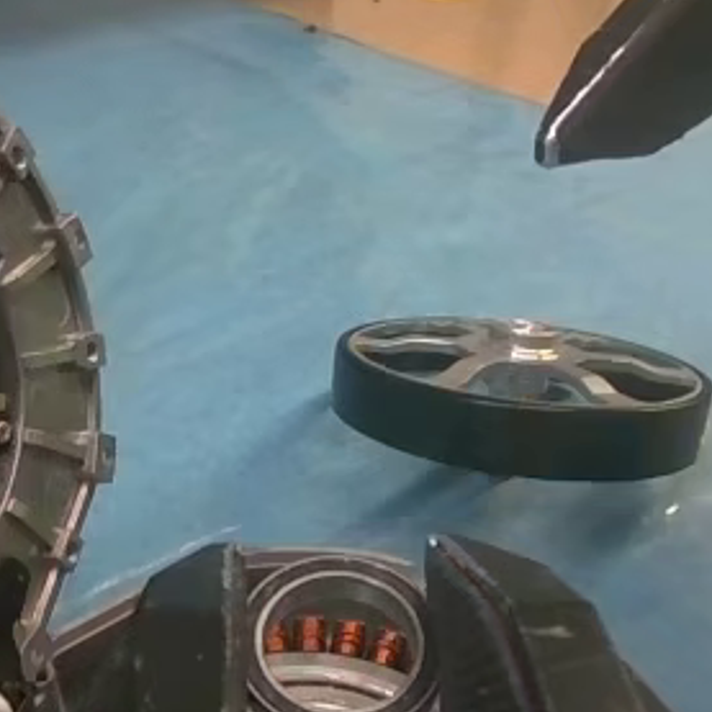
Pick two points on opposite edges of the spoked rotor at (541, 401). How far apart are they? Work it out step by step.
Real span ≈ 7.9 cm
Edge pixels: (333, 367), (706, 429)
Span in pixels = √((706 − 333)² + (429 − 367)²) = 378 px
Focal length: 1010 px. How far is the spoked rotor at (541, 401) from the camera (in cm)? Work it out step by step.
Distance from the camera = focal length × real span ÷ span in pixels = 1010 × 7.9 ÷ 378 = 21.1 cm
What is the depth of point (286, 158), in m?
0.392
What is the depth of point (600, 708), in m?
0.070
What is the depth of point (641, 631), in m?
0.207
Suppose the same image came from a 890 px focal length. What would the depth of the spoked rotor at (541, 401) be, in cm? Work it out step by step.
Distance from the camera = focal length × real span ÷ span in pixels = 890 × 7.9 ÷ 378 = 18.6 cm
